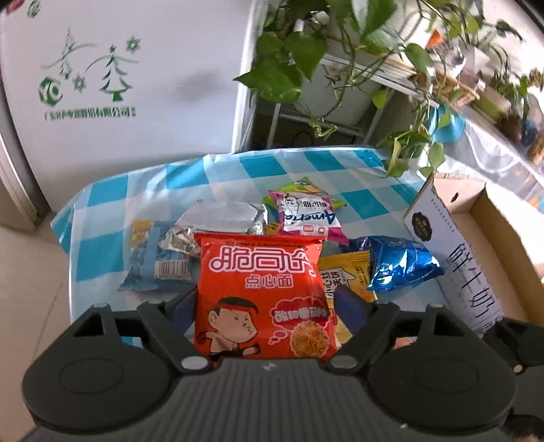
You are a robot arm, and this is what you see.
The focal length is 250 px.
Along the viewing direction, how far away is pixel 193,86, in cm? A rough figure will do.
Answer: 28
Pixel 355,427 vs pixel 410,275: is the first one nearer the camera? Yes or no?
Answer: yes
Depth reading at pixel 103,72, in cm? A rough figure will do.
Answer: 25
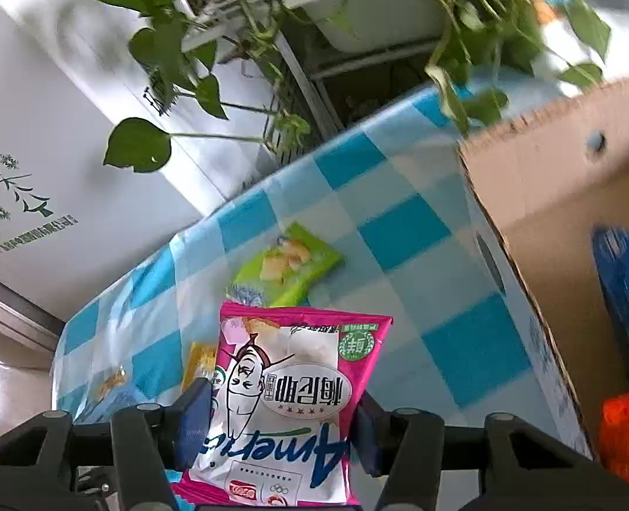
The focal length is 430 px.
Along the viewing direction, how far away is pixel 462,98, in cm? A rough figure will do.
Answer: 32
Pixel 334,340 vs pixel 505,302: is the first one nearer the camera? Yes or no?
Answer: yes
Depth reading at pixel 360,148, in cm? A rough figure will do.
Answer: 40
